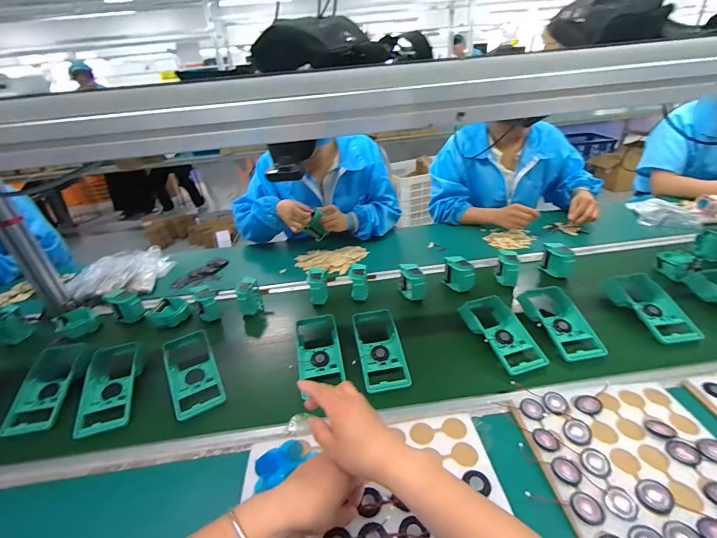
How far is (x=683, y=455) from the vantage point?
45.7 cm

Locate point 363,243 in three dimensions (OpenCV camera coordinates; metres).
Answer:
(0.018, -0.089, 1.194)

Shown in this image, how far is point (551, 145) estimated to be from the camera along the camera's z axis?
121.4cm

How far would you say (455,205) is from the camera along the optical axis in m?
1.233

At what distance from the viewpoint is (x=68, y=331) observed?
81.8cm

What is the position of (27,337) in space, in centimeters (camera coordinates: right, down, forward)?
(-80.0, 16.7, 83.5)

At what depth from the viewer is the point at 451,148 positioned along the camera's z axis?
124.9 cm

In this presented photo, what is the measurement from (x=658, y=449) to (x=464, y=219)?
0.863 meters

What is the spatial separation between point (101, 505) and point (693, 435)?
0.816 metres

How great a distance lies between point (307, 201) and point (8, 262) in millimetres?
1009

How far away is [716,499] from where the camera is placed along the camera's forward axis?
0.414 m

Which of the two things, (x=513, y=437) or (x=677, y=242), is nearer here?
(x=513, y=437)

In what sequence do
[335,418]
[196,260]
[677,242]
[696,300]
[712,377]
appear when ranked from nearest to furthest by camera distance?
[335,418]
[712,377]
[696,300]
[677,242]
[196,260]

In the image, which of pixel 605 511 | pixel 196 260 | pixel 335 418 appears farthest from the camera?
pixel 196 260

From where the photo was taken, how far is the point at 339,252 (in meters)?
1.092

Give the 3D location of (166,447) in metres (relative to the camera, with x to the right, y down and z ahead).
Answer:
(-0.304, 0.282, 0.547)

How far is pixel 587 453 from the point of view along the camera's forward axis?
1.536 feet

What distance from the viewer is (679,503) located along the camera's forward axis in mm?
418

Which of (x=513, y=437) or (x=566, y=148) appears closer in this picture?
(x=513, y=437)

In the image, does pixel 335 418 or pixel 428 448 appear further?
pixel 428 448

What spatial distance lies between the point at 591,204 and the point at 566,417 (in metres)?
0.814

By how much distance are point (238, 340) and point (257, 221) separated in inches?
17.75

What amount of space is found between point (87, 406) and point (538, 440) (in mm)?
746
